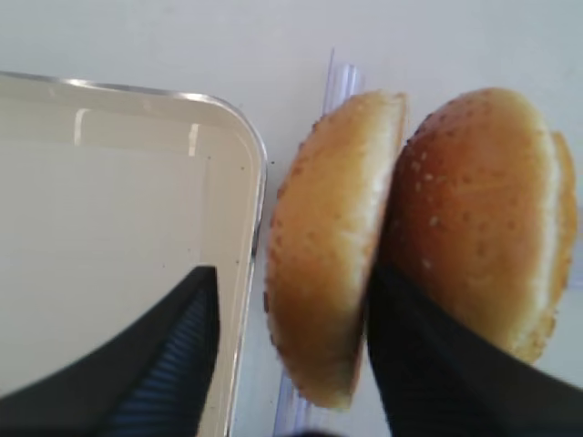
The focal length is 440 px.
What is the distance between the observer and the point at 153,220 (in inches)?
8.27

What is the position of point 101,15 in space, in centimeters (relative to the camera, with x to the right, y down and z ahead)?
(-8.8, -8.7, 20.5)

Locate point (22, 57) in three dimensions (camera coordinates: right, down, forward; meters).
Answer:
(-0.129, -0.069, 0.212)

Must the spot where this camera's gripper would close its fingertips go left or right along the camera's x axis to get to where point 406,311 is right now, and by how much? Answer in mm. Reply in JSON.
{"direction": "right", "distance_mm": 23}

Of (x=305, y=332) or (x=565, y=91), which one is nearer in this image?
(x=305, y=332)

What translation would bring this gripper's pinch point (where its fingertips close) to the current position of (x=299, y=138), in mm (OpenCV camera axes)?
(3, -54, 76)

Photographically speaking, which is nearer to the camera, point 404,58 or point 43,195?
point 404,58

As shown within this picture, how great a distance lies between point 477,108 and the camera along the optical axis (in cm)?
11.7

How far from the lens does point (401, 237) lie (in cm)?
12.1

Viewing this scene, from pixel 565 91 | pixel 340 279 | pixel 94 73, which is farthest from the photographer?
pixel 94 73

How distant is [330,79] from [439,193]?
0.326 feet

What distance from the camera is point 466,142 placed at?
112mm

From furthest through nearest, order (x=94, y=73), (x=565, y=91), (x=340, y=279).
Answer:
(x=94, y=73) → (x=565, y=91) → (x=340, y=279)

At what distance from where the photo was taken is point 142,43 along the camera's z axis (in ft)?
0.67

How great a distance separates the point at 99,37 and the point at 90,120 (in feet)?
0.12

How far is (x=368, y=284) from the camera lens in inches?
3.99

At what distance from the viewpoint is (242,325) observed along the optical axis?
0.683ft

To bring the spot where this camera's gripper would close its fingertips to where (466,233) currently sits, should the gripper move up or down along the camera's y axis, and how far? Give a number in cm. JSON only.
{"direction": "up", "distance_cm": 1.8}

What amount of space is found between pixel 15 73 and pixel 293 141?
13.5 cm

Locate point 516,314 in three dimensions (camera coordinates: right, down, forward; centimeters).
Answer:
(4.9, 2.4, 9.9)

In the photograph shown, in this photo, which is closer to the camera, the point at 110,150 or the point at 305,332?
the point at 305,332

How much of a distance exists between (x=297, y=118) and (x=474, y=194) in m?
0.11

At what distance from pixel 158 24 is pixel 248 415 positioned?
7.34 inches

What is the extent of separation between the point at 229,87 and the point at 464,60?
10.1cm

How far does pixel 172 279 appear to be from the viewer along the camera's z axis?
8.32 inches

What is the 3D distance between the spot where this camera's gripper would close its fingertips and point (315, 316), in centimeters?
2.2

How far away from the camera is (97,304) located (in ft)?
0.71
